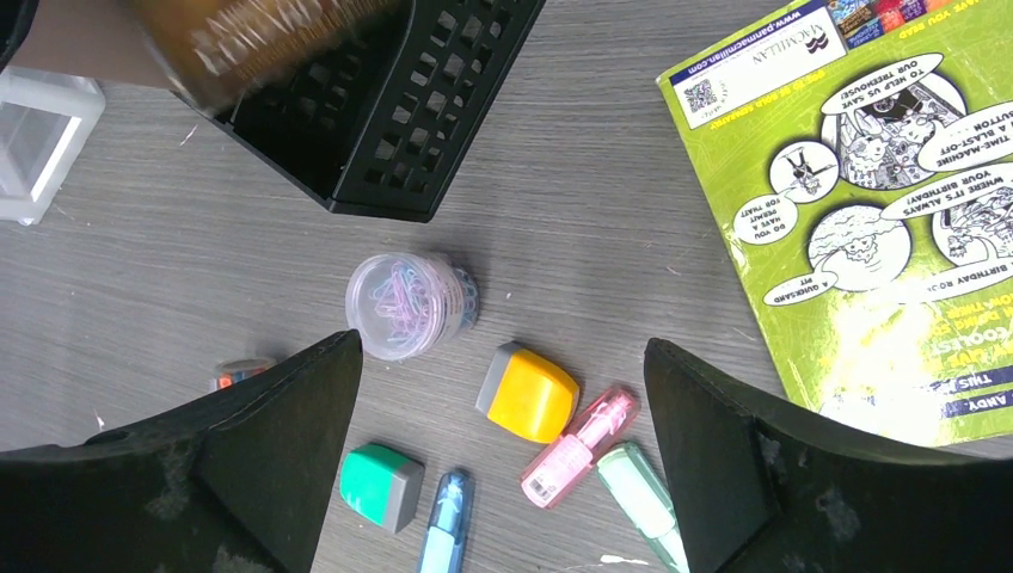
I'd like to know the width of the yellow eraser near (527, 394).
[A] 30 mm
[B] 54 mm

[B]

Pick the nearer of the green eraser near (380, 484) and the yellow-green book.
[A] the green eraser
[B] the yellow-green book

[B]

